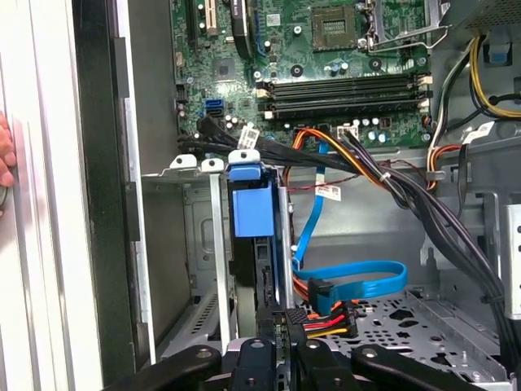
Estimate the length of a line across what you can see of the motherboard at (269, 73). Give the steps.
Actual span ≈ 24.3 cm
Edges: (175, 73), (428, 73)
Apparent span = 428 - 175 = 253 px
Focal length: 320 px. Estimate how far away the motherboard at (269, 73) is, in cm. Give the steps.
Depth = focal length × actual span / apparent span = 320 × 24.3 / 253 = 30.7 cm
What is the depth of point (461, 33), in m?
0.285
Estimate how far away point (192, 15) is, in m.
0.310
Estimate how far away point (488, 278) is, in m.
0.200
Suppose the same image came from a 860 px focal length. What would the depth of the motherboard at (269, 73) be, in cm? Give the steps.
Depth = focal length × actual span / apparent span = 860 × 24.3 / 253 = 82.6 cm
